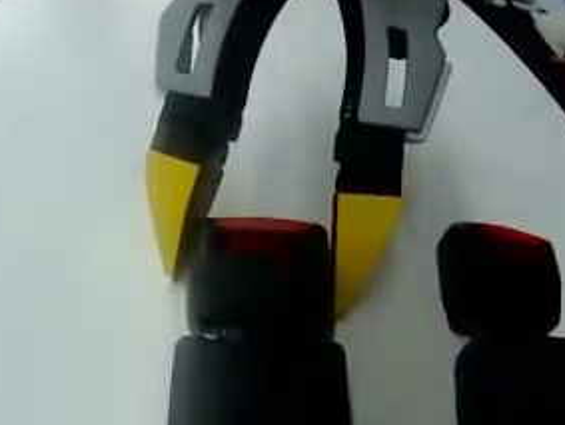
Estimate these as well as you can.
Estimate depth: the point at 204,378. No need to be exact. 105 millimetres
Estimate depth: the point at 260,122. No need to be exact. 243 millimetres
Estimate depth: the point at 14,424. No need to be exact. 113 millimetres
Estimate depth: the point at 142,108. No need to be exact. 249 millimetres
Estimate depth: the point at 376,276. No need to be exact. 174 millimetres
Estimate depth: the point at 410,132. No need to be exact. 134 millimetres
